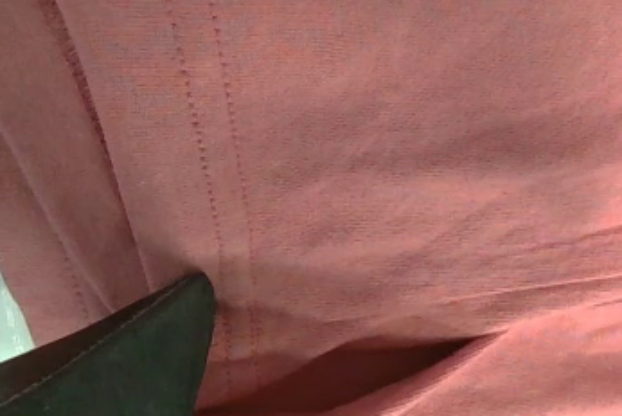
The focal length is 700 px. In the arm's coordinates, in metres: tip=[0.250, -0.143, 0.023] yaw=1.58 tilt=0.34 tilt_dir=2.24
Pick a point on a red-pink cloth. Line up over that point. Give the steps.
Red-pink cloth: pixel (423, 53)
Going straight down, the gripper lands at: (406, 295)
Offset right in the picture ≈ 0.004 m
Offset up in the picture ≈ 0.054 m
Picture right, in the arm's axes = (cos(yaw), sin(yaw)) = (cos(1.58), sin(1.58)) = (-0.009, 1.000)
Picture up, in the arm's axes = (-sin(yaw), cos(yaw)) = (-1.000, -0.009)
Move = offset right * picture right + offset up * picture up = 0.004 * (-0.009, 1.000) + 0.054 * (-1.000, -0.009) = (-0.054, 0.004) m
New position = tip + move = (0.250, -0.143) + (-0.054, 0.004) = (0.196, -0.139) m
Distance to move = sqrt((-0.054)^2 + 0.004^2) = 0.054 m
Lined up already (within 0.02 m)? 0.054 >= 0.02, so no
